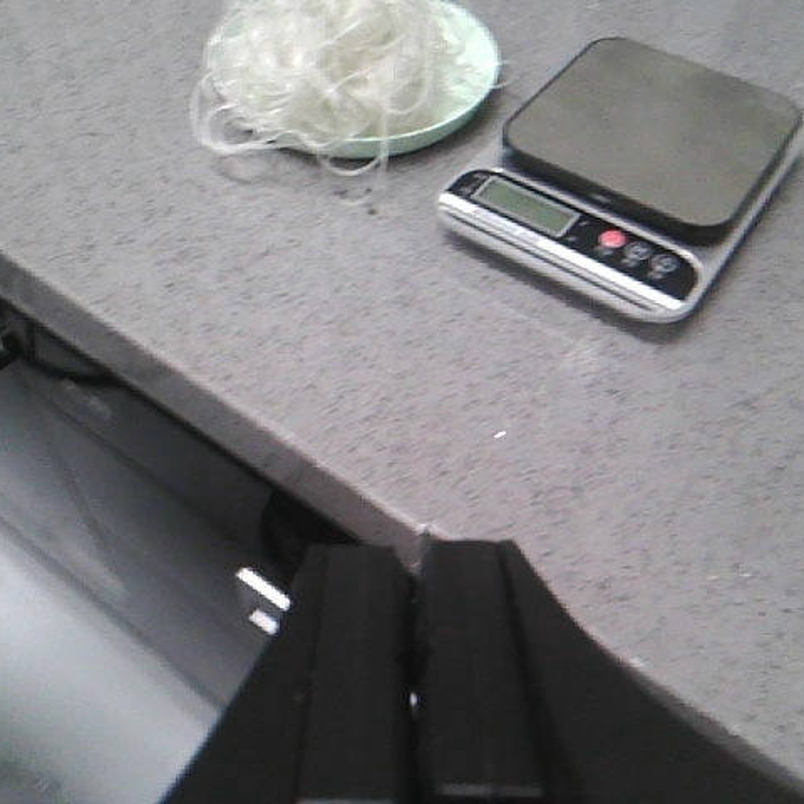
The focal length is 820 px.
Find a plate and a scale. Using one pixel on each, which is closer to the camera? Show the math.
Plate: at (468, 91), depth ≈ 51.4 cm
Scale: at (623, 185), depth ≈ 43.9 cm
Depths: 43.9 < 51.4
Closer: scale
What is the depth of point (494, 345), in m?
0.413
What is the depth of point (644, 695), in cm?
7.8
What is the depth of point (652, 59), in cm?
51.2
